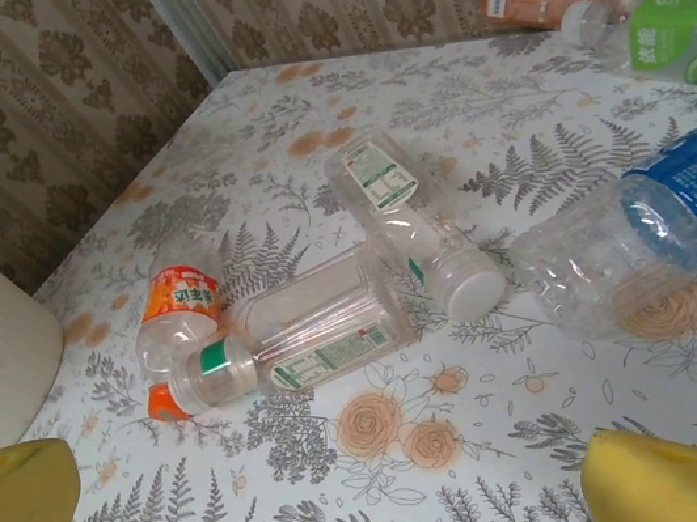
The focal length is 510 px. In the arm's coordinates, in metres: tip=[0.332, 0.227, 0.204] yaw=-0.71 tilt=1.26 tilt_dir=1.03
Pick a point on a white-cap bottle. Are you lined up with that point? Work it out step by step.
White-cap bottle: at (425, 232)
Spot straight below the gripper: below the picture
Gap right in the picture ≈ 0.003 m
Gap up in the picture ≈ 0.195 m
Picture right, in the arm's axes = (cos(yaw), sin(yaw)) = (cos(-0.71), sin(-0.71)) = (0.758, -0.652)
Picture up, in the arm's axes = (-sin(yaw), cos(yaw)) = (0.652, 0.758)
Move = gap right × picture right + gap up × picture up = 0.003 × (0.758, -0.652) + 0.195 × (0.652, 0.758) = (0.129, 0.146) m
Goal = tip + move = (0.332, 0.227) + (0.129, 0.146) = (0.461, 0.373) m
Distance to move = √(0.129² + 0.146²) = 0.195 m
Lined up (within 0.02 m)? 0.195 ≥ 0.02, so no
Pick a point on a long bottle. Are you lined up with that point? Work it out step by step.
Long bottle: at (320, 338)
Spot straight below the gripper: below the picture
Gap right in the picture ≈ -0.071 m
Gap up in the picture ≈ 0.142 m
Picture right, in the arm's axes = (cos(yaw), sin(yaw)) = (cos(-0.71), sin(-0.71)) = (0.758, -0.652)
Picture up, in the arm's axes = (-sin(yaw), cos(yaw)) = (0.652, 0.758)
Move = gap right × picture right + gap up × picture up = -0.071 × (0.758, -0.652) + 0.142 × (0.652, 0.758) = (0.039, 0.154) m
Goal = tip + move = (0.332, 0.227) + (0.039, 0.154) = (0.371, 0.381) m
Distance to move = √(0.039² + 0.154²) = 0.159 m
Lined up (within 0.02 m)? 0.159 ≥ 0.02, so no
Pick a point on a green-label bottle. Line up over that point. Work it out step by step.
Green-label bottle: at (674, 22)
Spot straight below the gripper: below the picture
Gap right in the picture ≈ 0.187 m
Gap up in the picture ≈ 0.294 m
Picture right, in the arm's axes = (cos(yaw), sin(yaw)) = (cos(-0.71), sin(-0.71)) = (0.758, -0.652)
Picture up, in the arm's axes = (-sin(yaw), cos(yaw)) = (0.652, 0.758)
Move = gap right × picture right + gap up × picture up = 0.187 × (0.758, -0.652) + 0.294 × (0.652, 0.758) = (0.333, 0.101) m
Goal = tip + move = (0.332, 0.227) + (0.333, 0.101) = (0.665, 0.328) m
Distance to move = √(0.333² + 0.101²) = 0.348 m
Lined up to begin with (within 0.02 m)? 0.348 ≥ 0.02, so no
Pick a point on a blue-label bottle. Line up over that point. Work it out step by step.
Blue-label bottle: at (641, 226)
Spot straight below the gripper: below the picture
Gap right in the picture ≈ 0.103 m
Gap up in the picture ≈ 0.139 m
Picture right, in the arm's axes = (cos(yaw), sin(yaw)) = (cos(-0.71), sin(-0.71)) = (0.758, -0.652)
Picture up, in the arm's axes = (-sin(yaw), cos(yaw)) = (0.652, 0.758)
Move = gap right × picture right + gap up × picture up = 0.103 × (0.758, -0.652) + 0.139 × (0.652, 0.758) = (0.169, 0.038) m
Goal = tip + move = (0.332, 0.227) + (0.169, 0.038) = (0.501, 0.265) m
Distance to move = √(0.169² + 0.038²) = 0.173 m
Lined up to begin with (within 0.02 m)? 0.173 ≥ 0.02, so no
